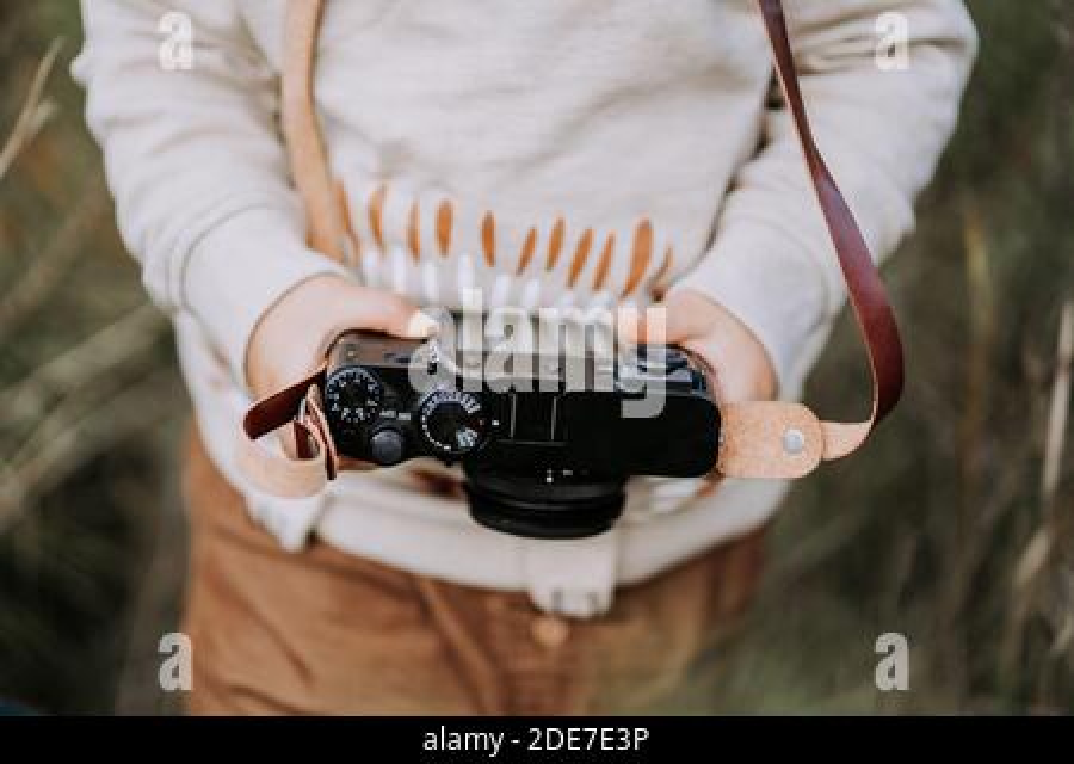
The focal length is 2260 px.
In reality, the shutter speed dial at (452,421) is 21mm wide.
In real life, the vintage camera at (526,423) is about 121mm long.
